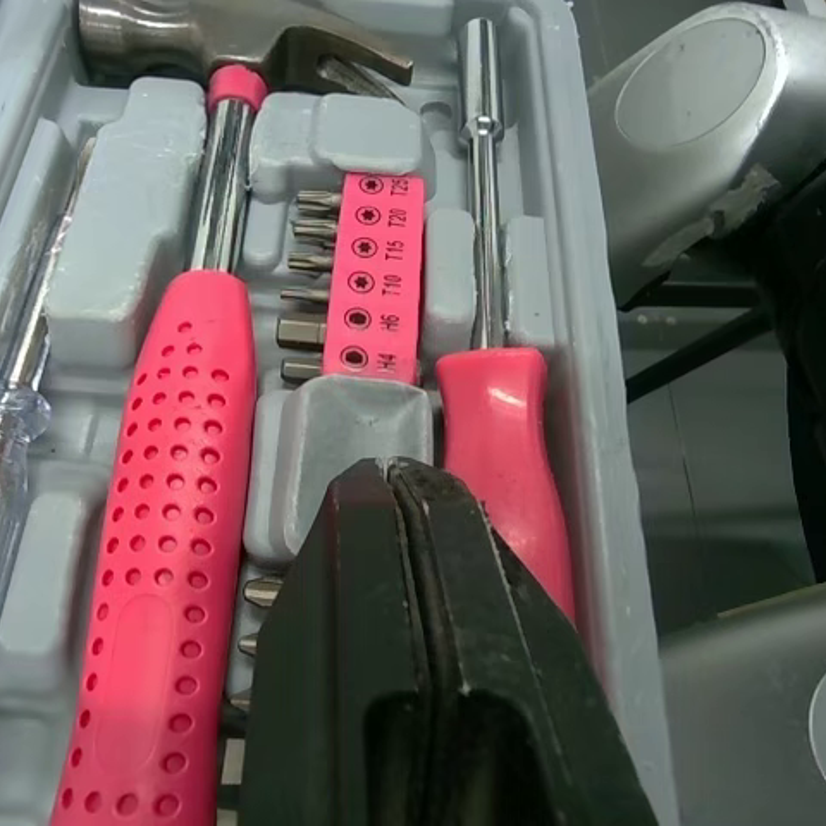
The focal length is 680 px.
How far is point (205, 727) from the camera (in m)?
0.090
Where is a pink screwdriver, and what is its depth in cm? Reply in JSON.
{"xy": [141, 752], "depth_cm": 8.7}
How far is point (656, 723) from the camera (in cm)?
9.2
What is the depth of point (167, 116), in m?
0.136
